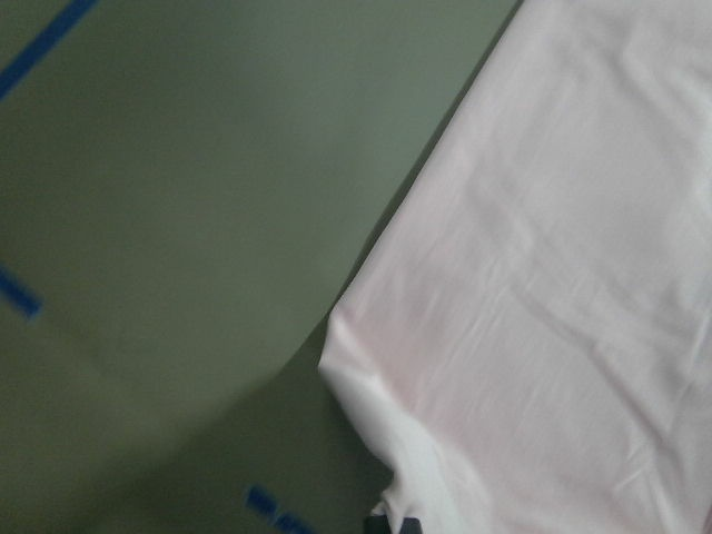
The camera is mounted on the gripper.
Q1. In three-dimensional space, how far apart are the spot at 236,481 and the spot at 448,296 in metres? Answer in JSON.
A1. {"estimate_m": 0.158}

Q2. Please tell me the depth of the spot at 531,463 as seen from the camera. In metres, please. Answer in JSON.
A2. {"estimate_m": 0.305}

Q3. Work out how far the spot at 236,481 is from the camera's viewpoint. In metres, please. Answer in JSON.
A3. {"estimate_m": 0.285}

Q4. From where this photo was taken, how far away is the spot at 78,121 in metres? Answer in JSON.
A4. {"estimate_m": 0.279}

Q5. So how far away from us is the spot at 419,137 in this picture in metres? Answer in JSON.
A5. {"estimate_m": 0.304}

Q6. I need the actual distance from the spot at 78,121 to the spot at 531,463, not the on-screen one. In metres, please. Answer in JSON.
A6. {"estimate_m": 0.320}

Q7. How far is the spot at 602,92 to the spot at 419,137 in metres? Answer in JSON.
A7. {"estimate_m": 0.119}

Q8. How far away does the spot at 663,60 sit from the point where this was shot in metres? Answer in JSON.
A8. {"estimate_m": 0.321}

